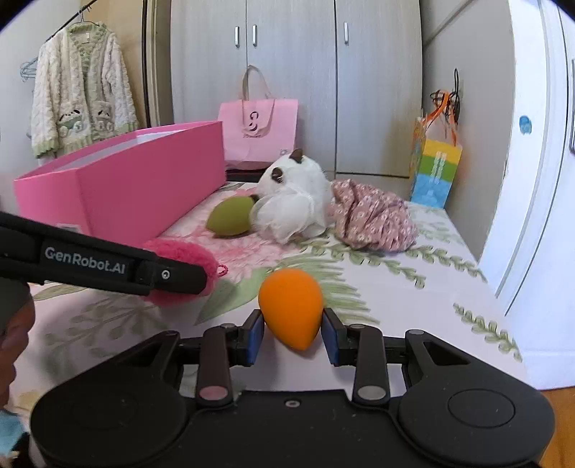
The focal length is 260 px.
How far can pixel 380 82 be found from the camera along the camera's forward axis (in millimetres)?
839

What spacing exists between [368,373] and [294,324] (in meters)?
0.067

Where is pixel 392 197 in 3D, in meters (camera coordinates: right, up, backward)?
(0.104, 0.058, -0.256)

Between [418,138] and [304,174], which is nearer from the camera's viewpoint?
[304,174]

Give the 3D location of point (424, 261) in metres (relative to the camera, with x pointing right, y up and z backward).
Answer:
(0.130, -0.007, -0.240)

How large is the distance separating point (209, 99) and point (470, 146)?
3.170 ft

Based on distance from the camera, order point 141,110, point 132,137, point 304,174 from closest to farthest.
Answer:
point 304,174, point 132,137, point 141,110

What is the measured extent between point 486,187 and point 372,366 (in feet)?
1.902

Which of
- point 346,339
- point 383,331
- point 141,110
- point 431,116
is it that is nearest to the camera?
point 346,339

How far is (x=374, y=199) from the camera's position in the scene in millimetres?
231

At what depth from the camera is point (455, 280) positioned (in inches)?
8.45

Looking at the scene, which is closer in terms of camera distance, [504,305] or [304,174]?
[304,174]

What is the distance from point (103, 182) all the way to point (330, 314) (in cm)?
21.5

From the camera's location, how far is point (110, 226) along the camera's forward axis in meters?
0.207

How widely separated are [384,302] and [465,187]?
0.554 metres

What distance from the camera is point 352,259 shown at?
243mm

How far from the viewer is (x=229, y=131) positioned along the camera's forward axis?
90.8 cm

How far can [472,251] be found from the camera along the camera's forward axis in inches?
20.31

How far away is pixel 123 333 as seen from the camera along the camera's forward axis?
161mm

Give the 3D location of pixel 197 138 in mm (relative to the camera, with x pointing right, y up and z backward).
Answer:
(-127, 159, -325)

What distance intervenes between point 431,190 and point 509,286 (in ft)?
1.074

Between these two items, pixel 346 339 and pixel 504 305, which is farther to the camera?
pixel 504 305

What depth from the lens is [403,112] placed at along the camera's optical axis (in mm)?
890
